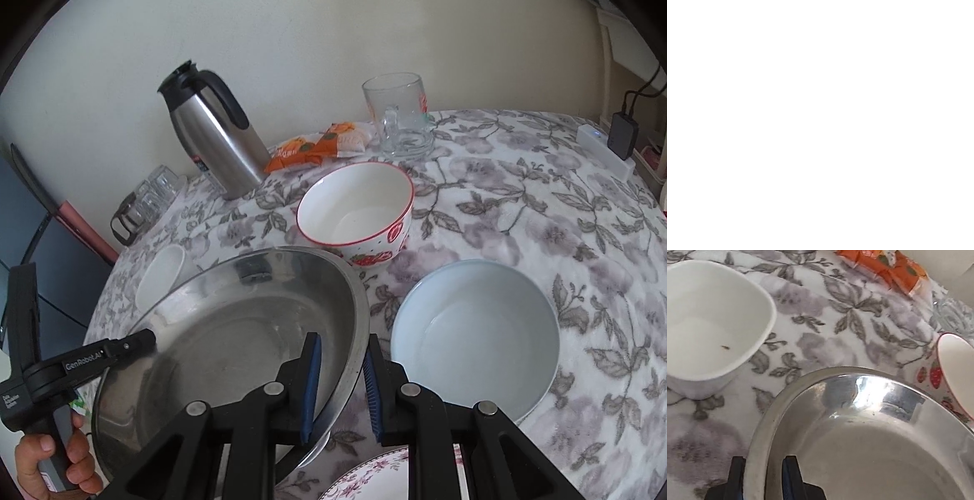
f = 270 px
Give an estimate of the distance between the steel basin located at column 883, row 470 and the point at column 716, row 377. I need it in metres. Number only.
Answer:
0.128
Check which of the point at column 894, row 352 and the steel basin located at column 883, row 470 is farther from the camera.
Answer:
point at column 894, row 352
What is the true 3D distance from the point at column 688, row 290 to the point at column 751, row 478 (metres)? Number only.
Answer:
0.184
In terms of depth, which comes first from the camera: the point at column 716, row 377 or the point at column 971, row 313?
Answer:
point at column 716, row 377
